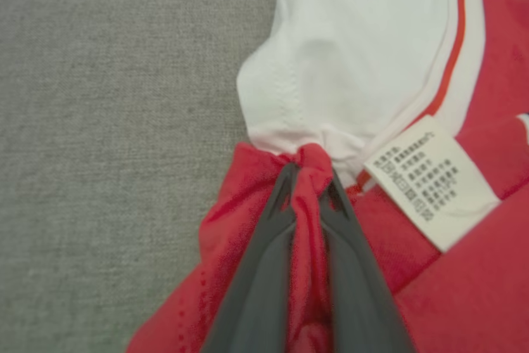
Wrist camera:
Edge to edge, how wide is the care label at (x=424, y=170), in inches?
1.3 in
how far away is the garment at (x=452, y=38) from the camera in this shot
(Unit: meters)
0.133 m
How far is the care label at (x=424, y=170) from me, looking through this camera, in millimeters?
89 mm
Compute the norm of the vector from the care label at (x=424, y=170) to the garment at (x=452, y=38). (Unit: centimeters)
7.8 cm
